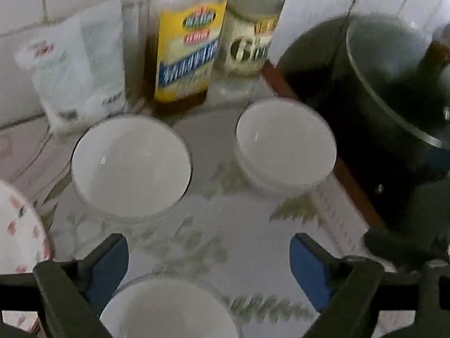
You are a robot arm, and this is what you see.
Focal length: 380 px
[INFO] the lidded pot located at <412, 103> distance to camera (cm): 40.7
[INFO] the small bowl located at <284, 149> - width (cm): 11.4
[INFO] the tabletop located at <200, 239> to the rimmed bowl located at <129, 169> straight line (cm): 10.2
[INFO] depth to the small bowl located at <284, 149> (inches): 16.4
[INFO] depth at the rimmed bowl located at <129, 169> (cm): 38.6
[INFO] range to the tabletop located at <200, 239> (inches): 15.1
